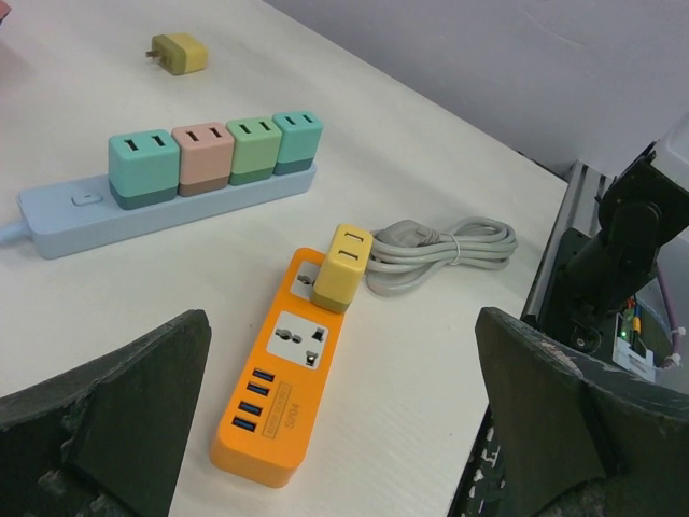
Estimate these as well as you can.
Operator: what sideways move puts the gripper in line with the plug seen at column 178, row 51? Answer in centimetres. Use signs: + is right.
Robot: -17.4
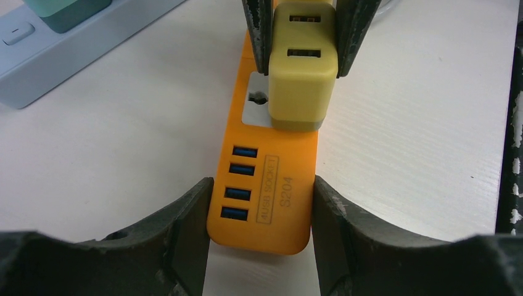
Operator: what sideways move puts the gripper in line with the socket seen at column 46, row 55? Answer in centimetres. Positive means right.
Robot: -13.3
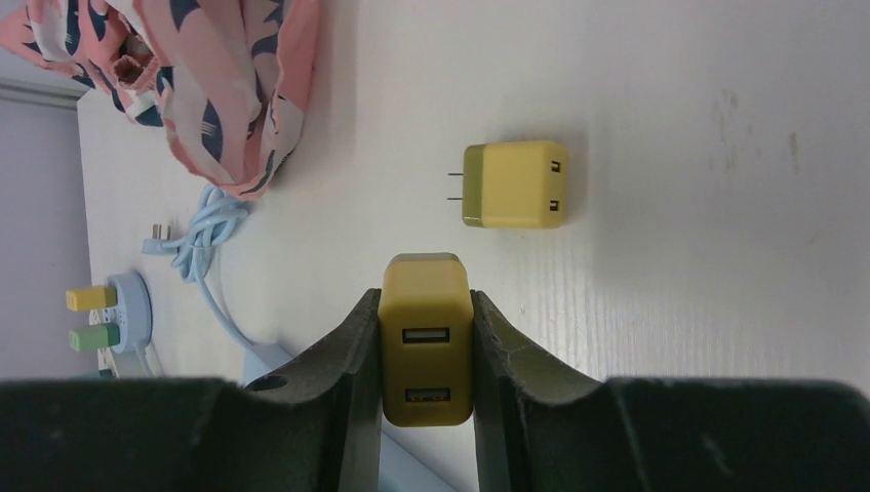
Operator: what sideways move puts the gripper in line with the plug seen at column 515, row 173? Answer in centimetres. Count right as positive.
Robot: +3.9
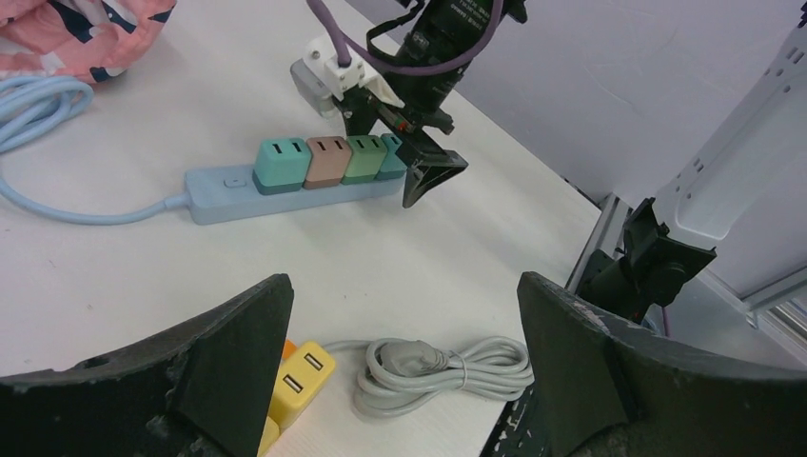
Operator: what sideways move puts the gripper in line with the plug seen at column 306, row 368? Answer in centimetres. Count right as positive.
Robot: -5.8
